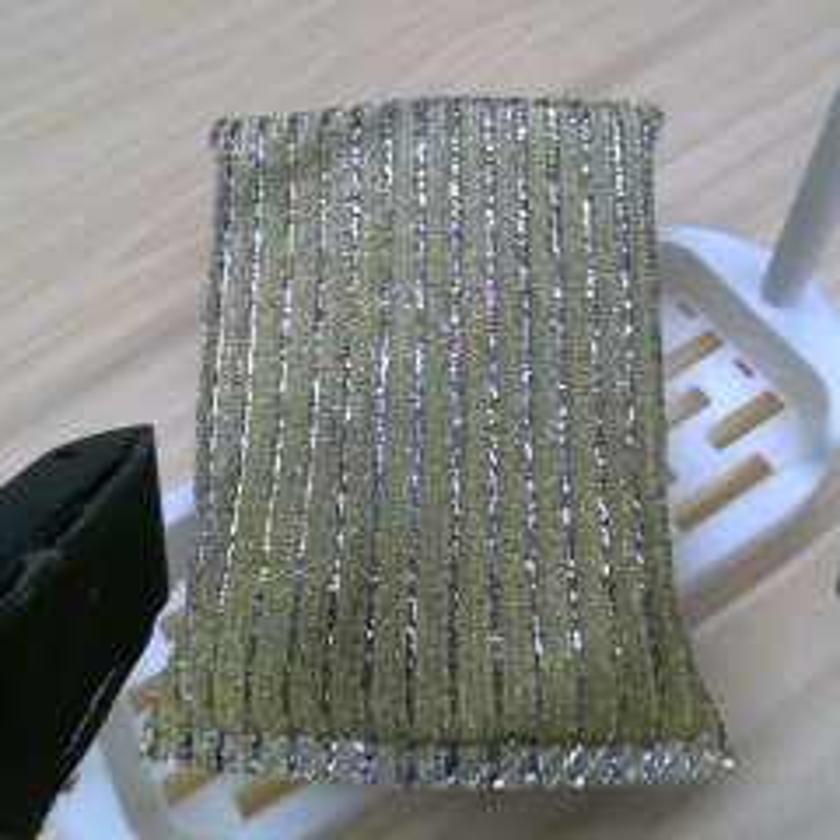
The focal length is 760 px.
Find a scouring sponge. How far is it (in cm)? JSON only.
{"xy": [435, 435], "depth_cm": 13.2}
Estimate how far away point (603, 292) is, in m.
0.141
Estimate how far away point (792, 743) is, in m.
0.139
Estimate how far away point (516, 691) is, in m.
0.116
